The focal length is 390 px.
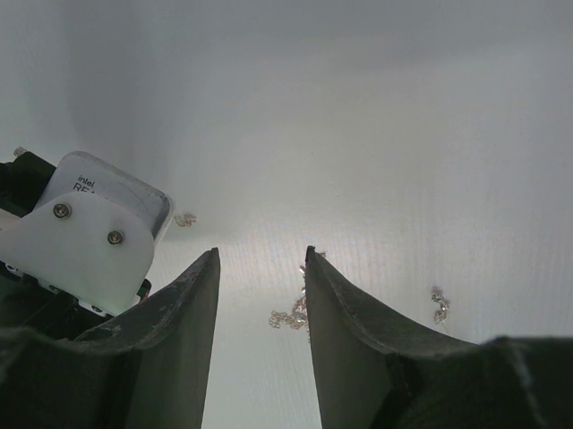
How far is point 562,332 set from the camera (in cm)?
24.8

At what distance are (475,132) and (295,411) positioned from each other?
0.846 ft

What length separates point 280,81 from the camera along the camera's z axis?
230mm

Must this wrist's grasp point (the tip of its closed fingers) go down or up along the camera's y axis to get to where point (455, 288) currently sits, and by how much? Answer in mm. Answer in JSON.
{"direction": "down", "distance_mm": 30}

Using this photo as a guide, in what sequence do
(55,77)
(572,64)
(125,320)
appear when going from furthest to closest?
(55,77) > (572,64) > (125,320)

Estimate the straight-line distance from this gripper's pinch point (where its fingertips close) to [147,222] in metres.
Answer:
0.045

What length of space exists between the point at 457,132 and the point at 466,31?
0.169ft

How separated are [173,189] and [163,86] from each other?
7.1 cm

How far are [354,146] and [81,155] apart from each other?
0.155 meters

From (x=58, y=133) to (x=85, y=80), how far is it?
0.050 m

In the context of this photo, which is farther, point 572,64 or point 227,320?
point 227,320

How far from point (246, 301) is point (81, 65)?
0.206 metres

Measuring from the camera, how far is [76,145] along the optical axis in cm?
27.9

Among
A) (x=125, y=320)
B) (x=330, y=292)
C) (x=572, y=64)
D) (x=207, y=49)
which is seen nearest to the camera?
(x=125, y=320)

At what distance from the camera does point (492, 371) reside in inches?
1.36

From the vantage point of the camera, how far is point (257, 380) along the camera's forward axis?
0.323 metres

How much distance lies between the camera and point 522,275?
0.789 feet

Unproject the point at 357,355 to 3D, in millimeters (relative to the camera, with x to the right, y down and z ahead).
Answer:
(12, 24, 67)

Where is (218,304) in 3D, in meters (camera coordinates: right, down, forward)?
(-0.054, 0.071, 0.303)

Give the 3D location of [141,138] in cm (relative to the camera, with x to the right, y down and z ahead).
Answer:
(-10.2, -5.3, 26.5)

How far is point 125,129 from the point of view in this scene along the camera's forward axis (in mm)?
265

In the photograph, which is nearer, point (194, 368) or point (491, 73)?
point (194, 368)

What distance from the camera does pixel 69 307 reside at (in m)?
0.169

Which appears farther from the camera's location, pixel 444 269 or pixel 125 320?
pixel 444 269

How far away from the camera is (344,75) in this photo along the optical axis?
8.71 inches

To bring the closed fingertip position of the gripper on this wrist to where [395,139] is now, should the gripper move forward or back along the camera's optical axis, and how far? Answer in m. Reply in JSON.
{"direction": "forward", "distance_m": 0.079}

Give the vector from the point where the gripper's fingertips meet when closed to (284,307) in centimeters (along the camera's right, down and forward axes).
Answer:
(0.8, 5.3, 14.0)
